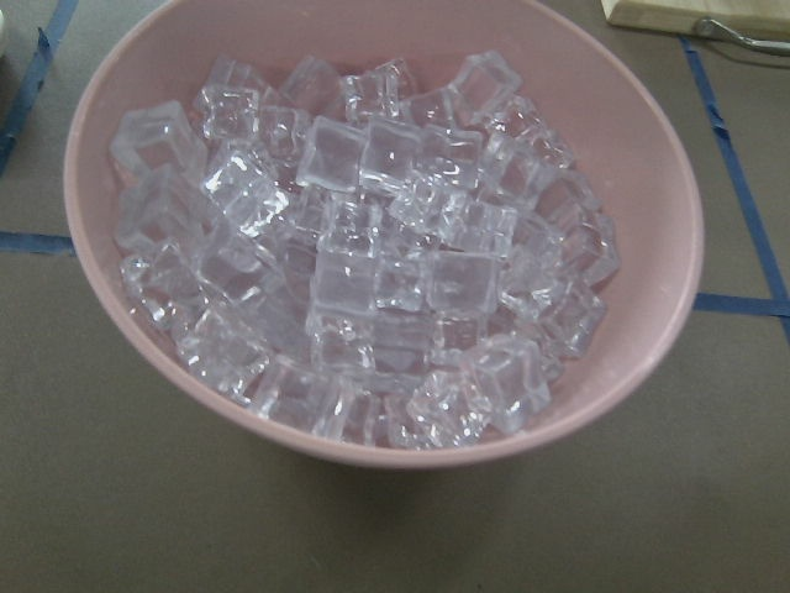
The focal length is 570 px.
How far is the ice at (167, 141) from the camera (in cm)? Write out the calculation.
Actual size ≈ 2.8 cm
Endpoints: (111, 143), (200, 141)
Size in pixels = √((200 − 111)² + (143 − 141)²) = 89 px
Distance = focal length × actual size ÷ size in pixels = 570 × 2.8 ÷ 89 = 17.9 cm
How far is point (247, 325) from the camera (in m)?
0.184
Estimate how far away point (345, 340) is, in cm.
19.0
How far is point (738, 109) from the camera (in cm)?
36.9
